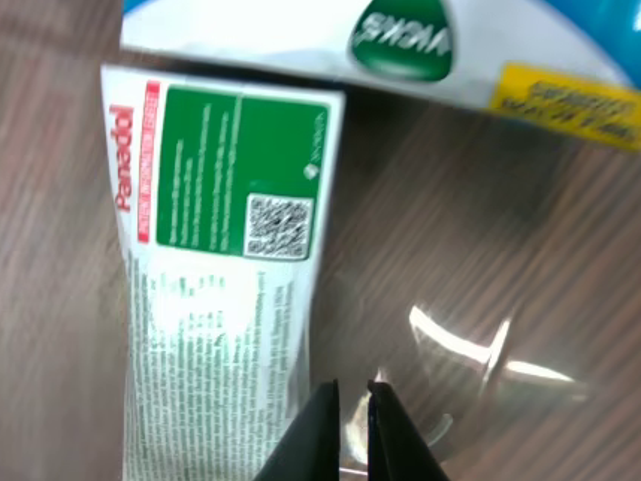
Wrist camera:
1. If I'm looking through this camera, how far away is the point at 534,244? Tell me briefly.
13.9 cm.
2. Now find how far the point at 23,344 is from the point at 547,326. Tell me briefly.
About 17.3 cm apart.
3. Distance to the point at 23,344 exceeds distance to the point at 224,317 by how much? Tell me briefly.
Roughly 5.7 cm farther from the camera.
